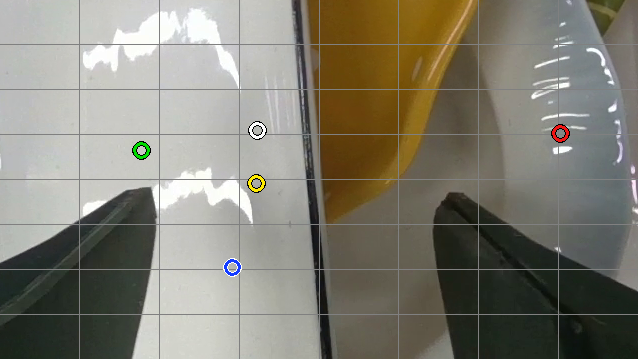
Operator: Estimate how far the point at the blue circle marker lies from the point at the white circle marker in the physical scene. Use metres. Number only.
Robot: 0.040
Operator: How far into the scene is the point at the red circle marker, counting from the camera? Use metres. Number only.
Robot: 0.172
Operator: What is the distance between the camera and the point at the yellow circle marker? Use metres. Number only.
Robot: 0.178
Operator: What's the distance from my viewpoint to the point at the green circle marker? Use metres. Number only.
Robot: 0.186
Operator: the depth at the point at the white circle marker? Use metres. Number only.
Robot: 0.175
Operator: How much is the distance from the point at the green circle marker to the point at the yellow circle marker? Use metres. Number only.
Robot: 0.037
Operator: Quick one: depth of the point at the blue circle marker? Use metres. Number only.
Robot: 0.184
